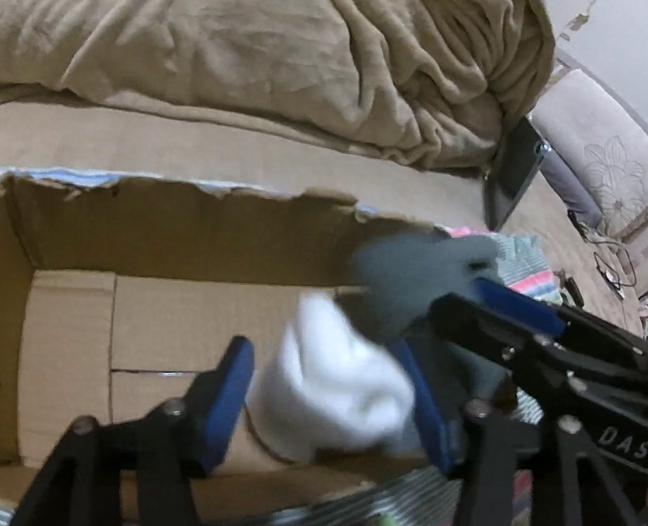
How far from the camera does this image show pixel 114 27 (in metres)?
0.20

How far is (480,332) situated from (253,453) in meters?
0.12

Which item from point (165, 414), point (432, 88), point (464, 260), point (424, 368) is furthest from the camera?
point (432, 88)

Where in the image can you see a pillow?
(606, 155)

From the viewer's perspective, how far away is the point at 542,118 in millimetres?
1056

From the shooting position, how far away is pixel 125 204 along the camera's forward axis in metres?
0.12

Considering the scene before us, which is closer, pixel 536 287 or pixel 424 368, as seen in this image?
pixel 424 368

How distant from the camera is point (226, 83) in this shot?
0.951ft

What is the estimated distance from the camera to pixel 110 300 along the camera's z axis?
0.14m

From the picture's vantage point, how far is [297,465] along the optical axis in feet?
0.45

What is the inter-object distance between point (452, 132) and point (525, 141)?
0.450 ft

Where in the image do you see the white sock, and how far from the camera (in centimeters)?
(335, 387), 10.9 centimeters

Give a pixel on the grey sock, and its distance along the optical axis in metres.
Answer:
[410, 272], 0.169 metres

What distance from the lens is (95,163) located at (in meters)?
0.22

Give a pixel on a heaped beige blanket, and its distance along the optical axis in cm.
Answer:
[245,38], 26.1 cm

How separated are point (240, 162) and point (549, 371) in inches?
11.58

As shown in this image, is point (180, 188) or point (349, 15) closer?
point (180, 188)

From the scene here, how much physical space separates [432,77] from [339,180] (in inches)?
7.81

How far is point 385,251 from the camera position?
7.04 inches

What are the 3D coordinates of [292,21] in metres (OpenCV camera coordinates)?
(-0.033, -0.252, 0.269)

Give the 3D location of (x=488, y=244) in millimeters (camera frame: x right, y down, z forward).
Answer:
(103, -12, 185)
